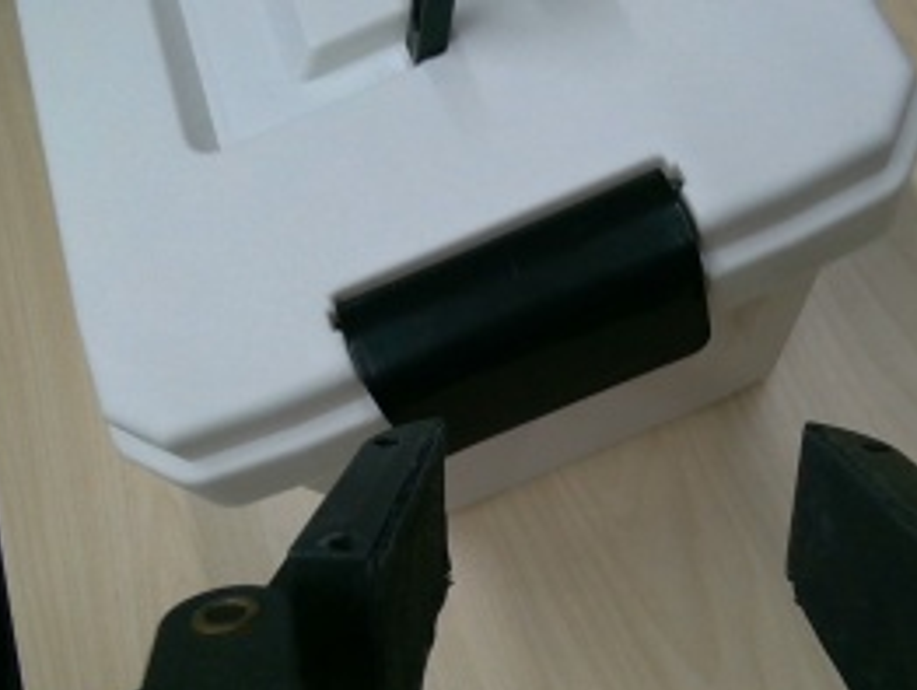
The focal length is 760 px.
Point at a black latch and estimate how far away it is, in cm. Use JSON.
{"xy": [558, 309], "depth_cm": 14.3}
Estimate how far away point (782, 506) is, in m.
0.266
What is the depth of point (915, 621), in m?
0.074
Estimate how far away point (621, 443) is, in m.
0.281
